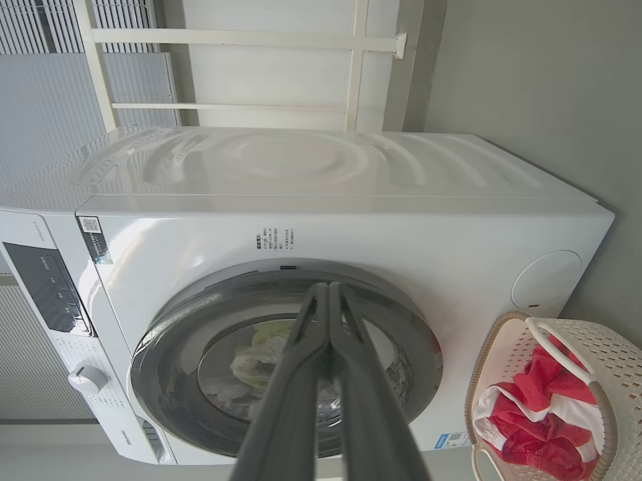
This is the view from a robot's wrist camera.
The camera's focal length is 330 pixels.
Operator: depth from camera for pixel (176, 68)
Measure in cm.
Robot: About 94.0 centimetres from the camera.
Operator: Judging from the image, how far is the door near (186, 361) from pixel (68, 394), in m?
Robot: Just about 1.663 metres.
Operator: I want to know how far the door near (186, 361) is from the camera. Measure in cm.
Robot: The camera is 45.6 centimetres from the door near (186, 361).
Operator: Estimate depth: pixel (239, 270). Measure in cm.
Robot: Its depth is about 39.2 centimetres.
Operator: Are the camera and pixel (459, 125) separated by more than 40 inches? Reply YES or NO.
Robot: NO
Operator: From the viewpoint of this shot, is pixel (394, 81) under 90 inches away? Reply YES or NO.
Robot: YES
